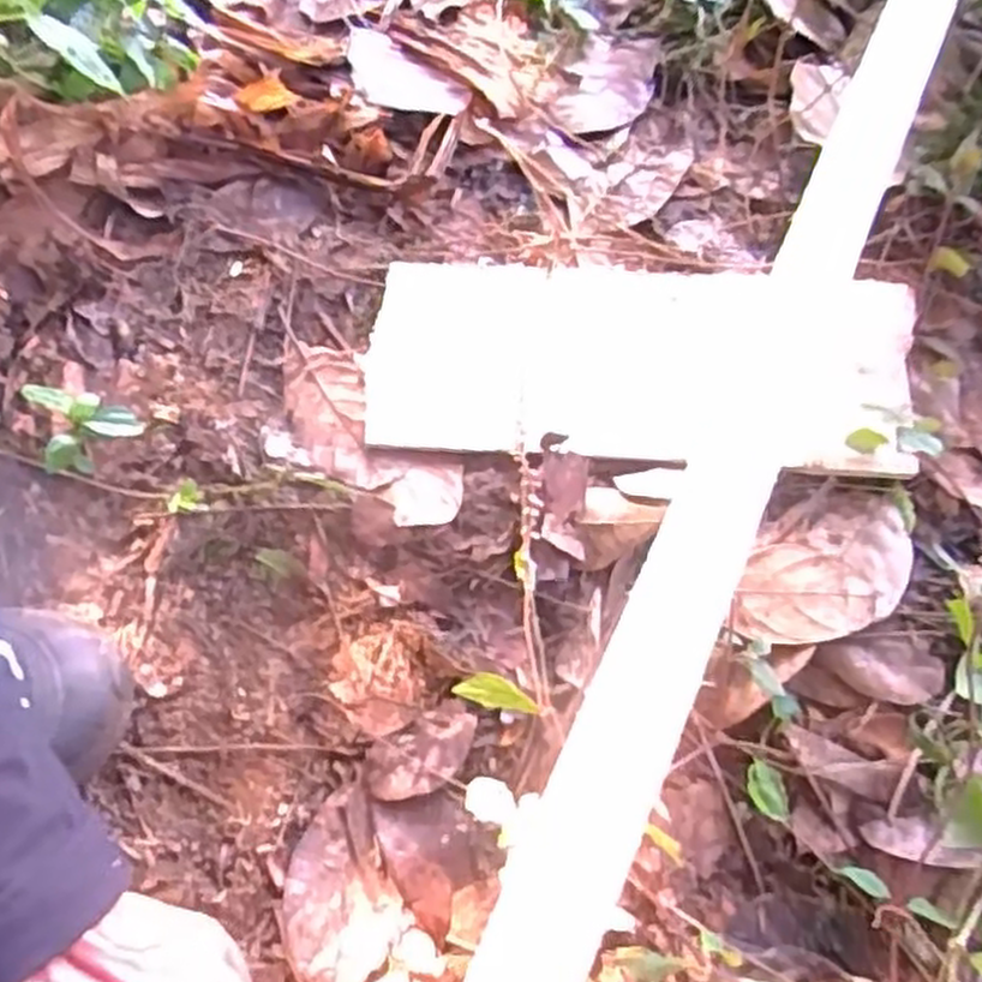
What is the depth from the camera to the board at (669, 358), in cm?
56.0
